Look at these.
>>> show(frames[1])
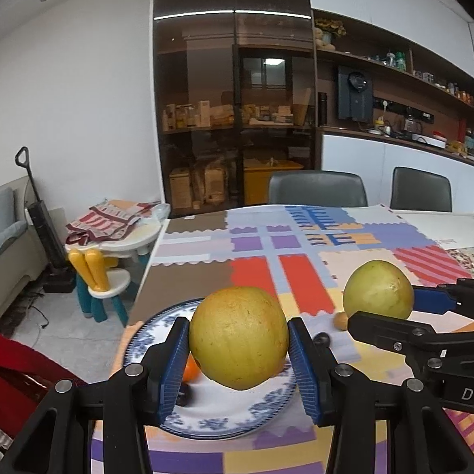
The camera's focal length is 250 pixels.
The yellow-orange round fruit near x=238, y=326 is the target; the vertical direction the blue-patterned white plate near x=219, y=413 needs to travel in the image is up.
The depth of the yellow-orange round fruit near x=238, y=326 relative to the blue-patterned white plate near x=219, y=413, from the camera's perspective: closer.
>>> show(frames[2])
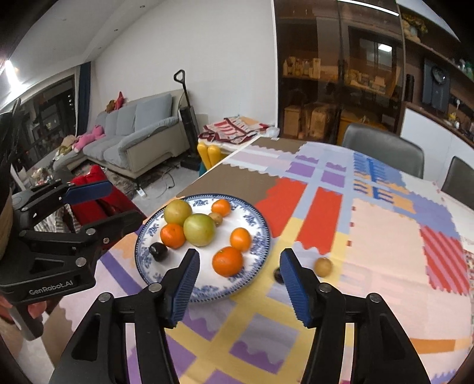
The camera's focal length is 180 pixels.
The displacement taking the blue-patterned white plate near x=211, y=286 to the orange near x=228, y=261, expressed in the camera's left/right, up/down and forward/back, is 22 mm to the right, 34 mm up and 2 mm forward.
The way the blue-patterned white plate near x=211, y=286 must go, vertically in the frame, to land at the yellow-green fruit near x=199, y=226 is up.
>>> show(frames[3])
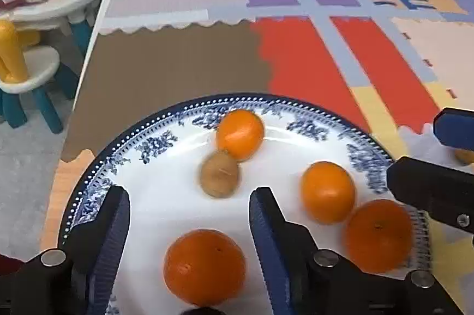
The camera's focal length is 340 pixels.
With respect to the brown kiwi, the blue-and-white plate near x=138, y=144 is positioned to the left in the frame.
